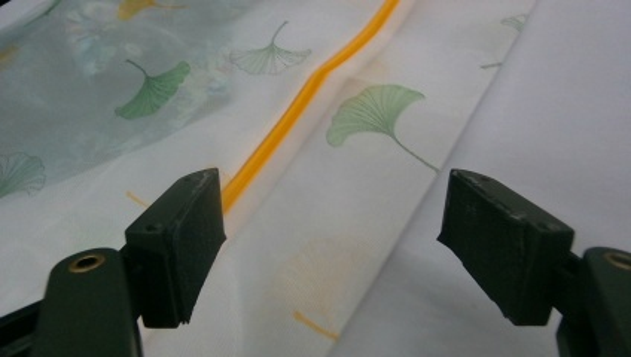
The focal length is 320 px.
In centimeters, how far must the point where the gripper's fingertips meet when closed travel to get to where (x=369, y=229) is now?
3.7

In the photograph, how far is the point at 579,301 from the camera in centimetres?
6.0

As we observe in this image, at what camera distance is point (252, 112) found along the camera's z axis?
0.646 feet

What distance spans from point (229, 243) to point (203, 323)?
36mm

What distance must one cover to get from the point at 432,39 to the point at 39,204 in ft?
0.863

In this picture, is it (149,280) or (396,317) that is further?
(396,317)

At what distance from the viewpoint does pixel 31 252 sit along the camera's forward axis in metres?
0.176

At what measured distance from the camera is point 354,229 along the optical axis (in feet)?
0.472

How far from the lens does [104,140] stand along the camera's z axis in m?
0.215

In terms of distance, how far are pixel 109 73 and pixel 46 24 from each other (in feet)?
0.332

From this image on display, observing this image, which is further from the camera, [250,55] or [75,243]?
[250,55]

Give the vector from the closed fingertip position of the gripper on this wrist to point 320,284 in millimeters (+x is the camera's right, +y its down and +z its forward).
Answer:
(-6, 38, 22)

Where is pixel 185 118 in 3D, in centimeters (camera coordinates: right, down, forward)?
(-8.2, -3.8, 20.5)

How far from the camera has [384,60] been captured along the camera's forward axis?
0.656 feet

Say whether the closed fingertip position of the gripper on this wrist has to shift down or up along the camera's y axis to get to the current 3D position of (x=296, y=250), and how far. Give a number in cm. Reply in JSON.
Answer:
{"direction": "down", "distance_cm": 2.6}

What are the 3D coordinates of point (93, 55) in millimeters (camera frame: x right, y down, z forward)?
(-169, -93, 245)

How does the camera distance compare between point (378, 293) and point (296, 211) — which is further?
point (296, 211)

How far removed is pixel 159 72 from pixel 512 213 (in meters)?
0.235

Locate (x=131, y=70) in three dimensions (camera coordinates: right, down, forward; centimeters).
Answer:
(-13.2, -7.8, 23.2)

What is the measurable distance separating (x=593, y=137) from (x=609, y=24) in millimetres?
86

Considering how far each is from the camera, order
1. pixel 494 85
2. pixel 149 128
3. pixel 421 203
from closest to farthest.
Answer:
pixel 421 203, pixel 494 85, pixel 149 128

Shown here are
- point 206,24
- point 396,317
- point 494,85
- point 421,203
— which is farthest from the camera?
point 206,24

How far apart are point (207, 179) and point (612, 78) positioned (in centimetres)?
19.8

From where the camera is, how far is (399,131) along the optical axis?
0.550 ft

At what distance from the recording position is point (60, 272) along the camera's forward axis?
2.40 inches

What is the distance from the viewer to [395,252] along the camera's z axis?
13.5cm

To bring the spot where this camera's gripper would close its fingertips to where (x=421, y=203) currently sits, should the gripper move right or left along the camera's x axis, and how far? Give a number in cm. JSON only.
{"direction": "right", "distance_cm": 3.9}
